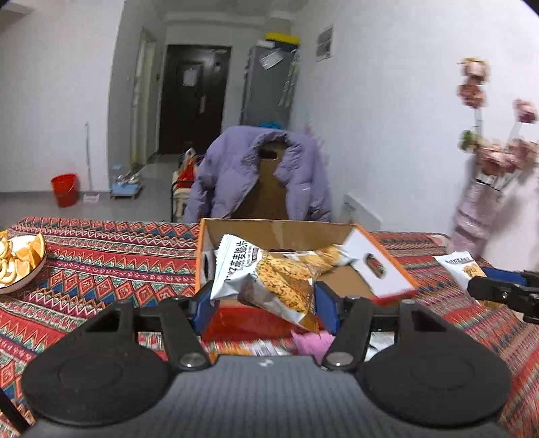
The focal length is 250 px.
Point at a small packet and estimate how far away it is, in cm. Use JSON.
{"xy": [279, 286], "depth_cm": 13.4}
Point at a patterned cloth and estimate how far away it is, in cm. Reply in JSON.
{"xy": [98, 263], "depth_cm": 37.9}
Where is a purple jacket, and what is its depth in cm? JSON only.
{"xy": [227, 174], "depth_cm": 111.9}
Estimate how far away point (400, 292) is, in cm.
32.1
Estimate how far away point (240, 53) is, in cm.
365.5
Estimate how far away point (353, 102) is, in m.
1.43
